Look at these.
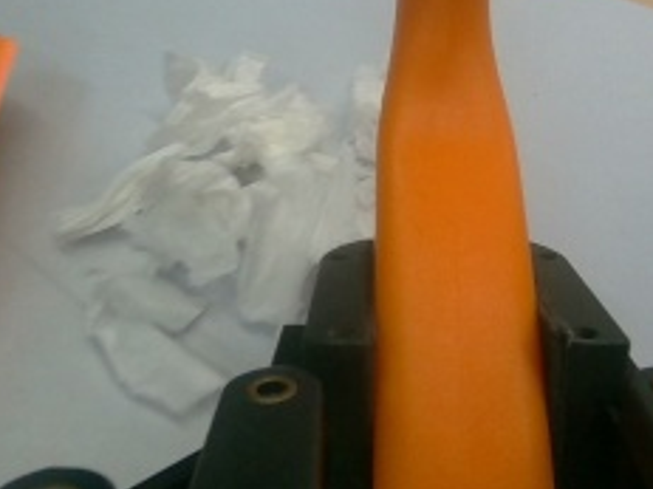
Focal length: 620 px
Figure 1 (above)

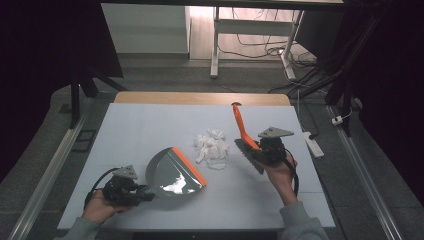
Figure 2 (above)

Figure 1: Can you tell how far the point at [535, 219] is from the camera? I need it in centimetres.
23.8 cm
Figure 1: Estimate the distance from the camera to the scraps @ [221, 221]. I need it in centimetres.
21.9 cm
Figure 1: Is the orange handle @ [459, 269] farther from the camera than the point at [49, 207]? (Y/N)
N
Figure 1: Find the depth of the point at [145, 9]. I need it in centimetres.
34.3 cm
